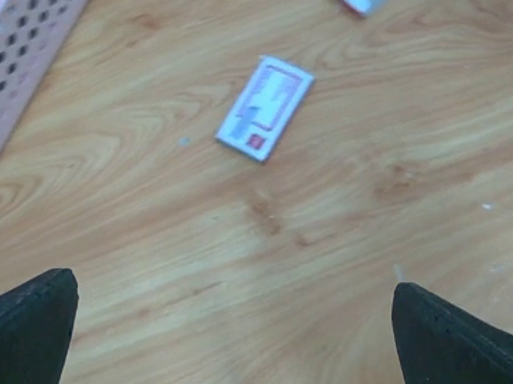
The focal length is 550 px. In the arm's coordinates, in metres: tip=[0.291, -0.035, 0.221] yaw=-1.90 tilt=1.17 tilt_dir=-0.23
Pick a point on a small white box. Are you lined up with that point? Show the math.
Small white box: pixel (270, 99)
Where the gripper would land if lowered straight down: (305, 343)
Error right in the picture ≈ -0.020 m
Error up in the picture ≈ 0.159 m
Picture right, in the arm's axes = (cos(yaw), sin(yaw)) = (cos(-1.90), sin(-1.90)) = (-0.323, -0.946)
Picture up, in the arm's axes = (-sin(yaw), cos(yaw)) = (0.946, -0.323)
Move = error right × picture right + error up × picture up = -0.020 × (-0.323, -0.946) + 0.159 × (0.946, -0.323) = (0.157, -0.032) m
Goal = tip + move = (0.291, -0.035) + (0.157, -0.032) = (0.448, -0.067) m
Length of the move = √(0.157² + (-0.032)²) = 0.160 m
Lined up (within 0.02 m)? 0.160 ≥ 0.02, so no
